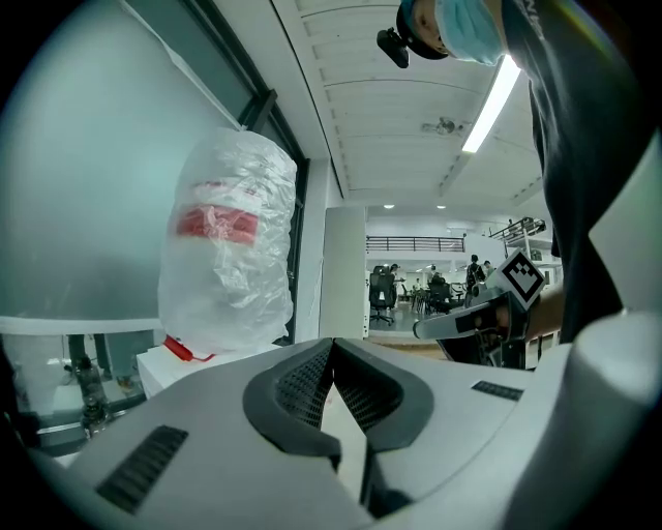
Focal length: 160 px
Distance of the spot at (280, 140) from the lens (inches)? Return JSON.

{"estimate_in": 58.4}

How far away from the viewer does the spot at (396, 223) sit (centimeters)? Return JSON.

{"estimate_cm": 511.3}

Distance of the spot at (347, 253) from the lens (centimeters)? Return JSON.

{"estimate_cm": 162.9}

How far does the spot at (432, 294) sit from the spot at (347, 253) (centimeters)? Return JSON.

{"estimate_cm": 304.9}

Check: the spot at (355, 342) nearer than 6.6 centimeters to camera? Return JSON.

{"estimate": false}

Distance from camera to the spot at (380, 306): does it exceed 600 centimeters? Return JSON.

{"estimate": false}

